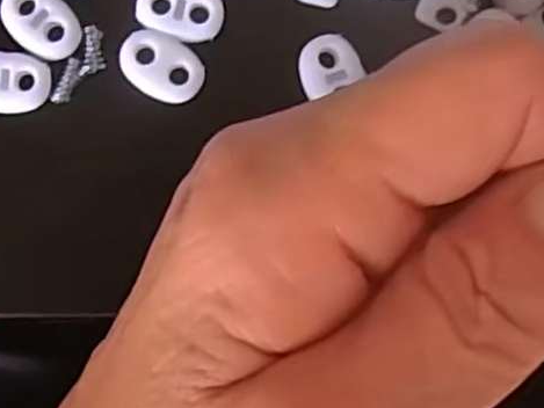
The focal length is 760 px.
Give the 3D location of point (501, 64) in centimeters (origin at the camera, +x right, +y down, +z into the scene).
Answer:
(3.1, -1.9, 10.7)

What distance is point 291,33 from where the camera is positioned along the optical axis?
202 millimetres

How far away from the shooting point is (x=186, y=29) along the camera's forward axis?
0.643 ft

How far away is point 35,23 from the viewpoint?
0.191m

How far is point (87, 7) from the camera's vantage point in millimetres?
197

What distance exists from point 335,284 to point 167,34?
0.111 meters

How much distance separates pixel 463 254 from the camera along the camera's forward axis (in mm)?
109

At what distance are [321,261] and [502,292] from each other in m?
0.025

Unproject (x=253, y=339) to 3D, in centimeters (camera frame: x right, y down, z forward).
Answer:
(-0.3, 1.8, 10.3)

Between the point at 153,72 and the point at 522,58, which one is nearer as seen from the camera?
the point at 522,58

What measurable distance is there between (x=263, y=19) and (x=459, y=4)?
0.167 ft

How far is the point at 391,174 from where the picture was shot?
0.106 meters

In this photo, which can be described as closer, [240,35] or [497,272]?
[497,272]

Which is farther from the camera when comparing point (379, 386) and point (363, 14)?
point (363, 14)

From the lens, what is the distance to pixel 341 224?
0.341ft

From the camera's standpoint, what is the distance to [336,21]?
20.3 cm

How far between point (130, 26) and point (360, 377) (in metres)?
0.127

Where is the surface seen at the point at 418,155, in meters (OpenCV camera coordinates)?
(0.020, -0.007, 0.106)

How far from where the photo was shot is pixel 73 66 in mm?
195

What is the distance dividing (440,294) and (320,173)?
0.023 meters
